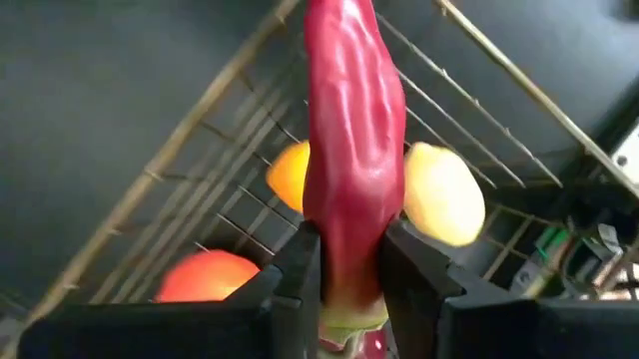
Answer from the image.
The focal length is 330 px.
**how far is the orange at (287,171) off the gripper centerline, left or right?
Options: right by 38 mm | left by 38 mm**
left by 38 mm

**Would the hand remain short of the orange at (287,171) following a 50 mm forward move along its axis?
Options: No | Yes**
Yes

